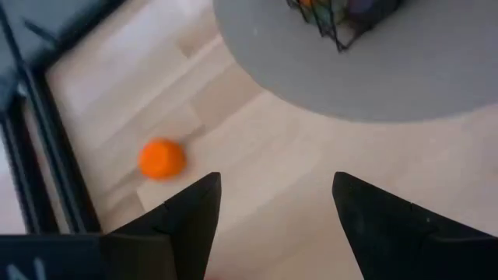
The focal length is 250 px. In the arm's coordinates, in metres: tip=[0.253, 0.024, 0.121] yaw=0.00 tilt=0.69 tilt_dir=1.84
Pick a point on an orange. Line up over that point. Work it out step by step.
Orange: at (161, 160)
Where the gripper would land: (293, 204)
Gap right in the picture ≈ -0.123 m
Gap up in the picture ≈ 0.042 m
Picture right, in the arm's axes = (cos(yaw), sin(yaw)) = (cos(0.00), sin(0.00)) = (1.000, 0.000)
Picture up, in the arm's axes = (-sin(yaw), cos(yaw)) = (0.000, 1.000)
Move = gap right * picture right + gap up * picture up = -0.123 * (1.000, 0.000) + 0.042 * (0.000, 1.000) = (-0.123, 0.042) m
Goal = tip + move = (0.253, 0.024) + (-0.123, 0.042) = (0.130, 0.066) m
Length of the move = sqrt((-0.123)^2 + 0.042^2) = 0.130 m
Lined up to begin with (within 0.02 m)? 0.130 >= 0.02, so no
